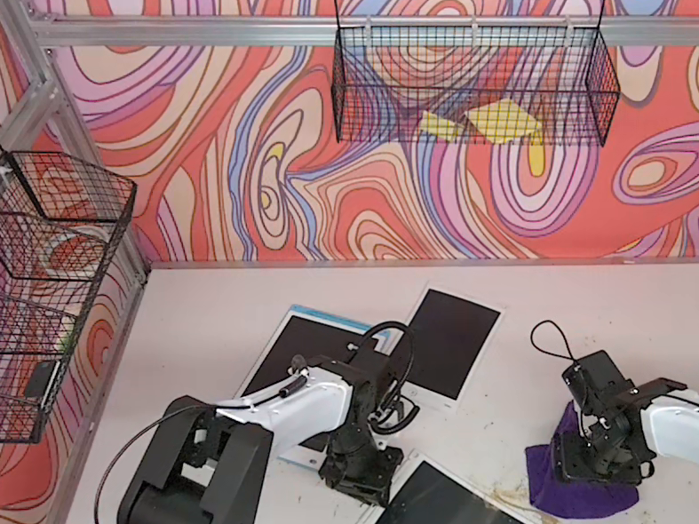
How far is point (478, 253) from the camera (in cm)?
125.7
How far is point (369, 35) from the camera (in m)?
0.893
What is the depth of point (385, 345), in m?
1.106
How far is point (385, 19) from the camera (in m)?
0.910
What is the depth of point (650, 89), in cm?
101.5
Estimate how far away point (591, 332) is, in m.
1.127
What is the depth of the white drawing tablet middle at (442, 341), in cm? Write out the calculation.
Real size ≈ 13.9 cm
Endpoints: (406, 323), (478, 359)
Size in pixels = √((478 − 406)² + (359 − 323)²) = 80 px
Focal length ≈ 650 px
Depth = focal length × real size / size in pixels = 650 × 13.9 / 80 = 112.9 cm
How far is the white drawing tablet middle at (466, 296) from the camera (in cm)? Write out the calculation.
Real size ≈ 14.5 cm
Endpoints: (427, 284), (504, 309)
Size in pixels = √((504 − 427)² + (309 − 284)²) = 81 px
Depth = focal length × real size / size in pixels = 650 × 14.5 / 81 = 116.4 cm
